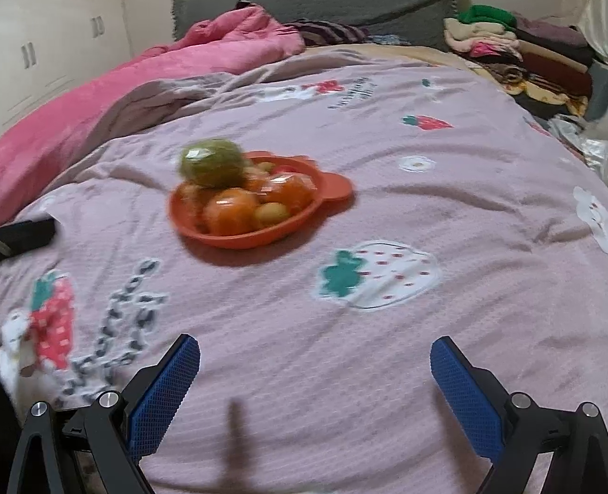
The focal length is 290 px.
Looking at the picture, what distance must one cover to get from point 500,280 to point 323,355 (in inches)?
5.07

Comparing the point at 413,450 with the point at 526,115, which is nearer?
the point at 413,450

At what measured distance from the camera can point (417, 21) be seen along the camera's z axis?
1342mm

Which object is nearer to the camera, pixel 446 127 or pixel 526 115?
pixel 446 127

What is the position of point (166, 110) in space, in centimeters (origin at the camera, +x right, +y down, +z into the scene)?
(-26.6, -26.6, 46.6)

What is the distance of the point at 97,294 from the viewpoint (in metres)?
0.195

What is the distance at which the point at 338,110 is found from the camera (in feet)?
1.284

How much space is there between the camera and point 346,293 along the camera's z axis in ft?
0.555

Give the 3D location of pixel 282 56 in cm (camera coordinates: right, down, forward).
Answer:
(-8.5, -70.7, 89.7)

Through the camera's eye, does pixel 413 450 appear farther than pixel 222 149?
No

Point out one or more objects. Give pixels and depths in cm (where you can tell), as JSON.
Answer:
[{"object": "lilac strawberry-print quilt", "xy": [458, 241], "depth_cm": 18.9}, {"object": "grey headboard", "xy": [317, 1]}, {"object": "orange plate", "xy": [283, 229], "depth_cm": 19.3}, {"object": "large green wrapped fruit", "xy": [212, 166], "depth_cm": 21.3}, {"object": "pink blanket", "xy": [139, 81]}]

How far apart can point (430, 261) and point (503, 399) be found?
126 mm

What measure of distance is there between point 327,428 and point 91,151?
51.3cm

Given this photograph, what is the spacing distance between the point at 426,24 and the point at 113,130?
1935mm

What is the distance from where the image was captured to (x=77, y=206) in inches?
11.61

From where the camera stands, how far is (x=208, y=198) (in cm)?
22.3

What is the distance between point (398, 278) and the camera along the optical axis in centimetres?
17.1

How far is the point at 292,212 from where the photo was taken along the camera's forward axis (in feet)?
0.694
